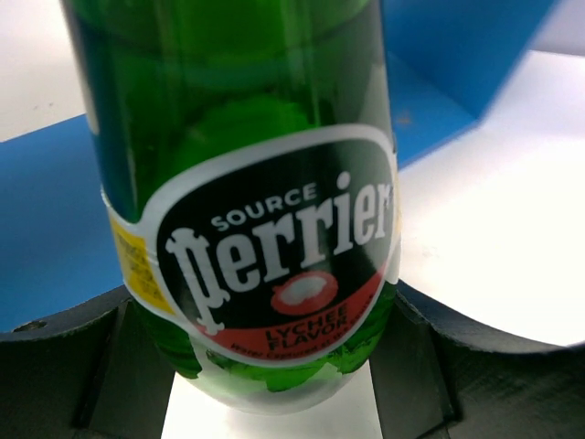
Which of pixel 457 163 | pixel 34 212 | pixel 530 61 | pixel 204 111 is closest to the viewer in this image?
pixel 204 111

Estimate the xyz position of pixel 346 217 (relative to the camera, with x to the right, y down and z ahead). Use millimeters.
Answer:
(11, -1, 69)

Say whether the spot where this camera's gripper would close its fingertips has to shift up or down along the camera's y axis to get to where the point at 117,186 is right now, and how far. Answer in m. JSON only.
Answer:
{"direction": "up", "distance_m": 0.024}

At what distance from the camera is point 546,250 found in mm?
294

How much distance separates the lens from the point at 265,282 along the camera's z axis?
0.223ft

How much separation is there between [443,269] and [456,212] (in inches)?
2.32

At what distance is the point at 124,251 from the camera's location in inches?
2.90

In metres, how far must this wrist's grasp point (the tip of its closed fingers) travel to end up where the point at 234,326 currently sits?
0.075

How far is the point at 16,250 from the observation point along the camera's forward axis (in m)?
0.256

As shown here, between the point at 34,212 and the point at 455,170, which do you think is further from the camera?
the point at 455,170

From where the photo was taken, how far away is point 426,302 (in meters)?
0.100

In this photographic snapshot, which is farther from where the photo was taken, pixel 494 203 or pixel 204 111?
pixel 494 203

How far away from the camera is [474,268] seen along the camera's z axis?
0.280 metres

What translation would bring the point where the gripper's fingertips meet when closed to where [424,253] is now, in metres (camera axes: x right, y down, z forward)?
(0.112, 0.008, 0.135)

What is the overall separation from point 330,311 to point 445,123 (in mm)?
336

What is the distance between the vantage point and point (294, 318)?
73 millimetres

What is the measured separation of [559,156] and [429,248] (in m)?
0.191

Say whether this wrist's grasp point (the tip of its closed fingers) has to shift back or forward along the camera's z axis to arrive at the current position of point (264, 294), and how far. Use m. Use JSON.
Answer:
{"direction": "back", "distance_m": 0.080}

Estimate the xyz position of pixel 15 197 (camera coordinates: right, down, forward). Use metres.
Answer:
(-0.218, -0.020, 0.279)

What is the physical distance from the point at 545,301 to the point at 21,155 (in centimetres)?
44.1

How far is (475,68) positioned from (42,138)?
400 millimetres

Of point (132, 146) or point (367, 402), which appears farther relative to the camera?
point (132, 146)

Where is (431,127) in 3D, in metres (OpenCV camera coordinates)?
(0.138, -0.093, 0.350)

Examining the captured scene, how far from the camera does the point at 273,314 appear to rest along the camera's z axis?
0.072m

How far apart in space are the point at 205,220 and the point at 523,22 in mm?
336

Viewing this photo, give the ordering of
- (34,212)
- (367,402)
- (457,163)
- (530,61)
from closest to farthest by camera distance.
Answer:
(367,402)
(34,212)
(457,163)
(530,61)

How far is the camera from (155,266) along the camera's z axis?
0.228 ft
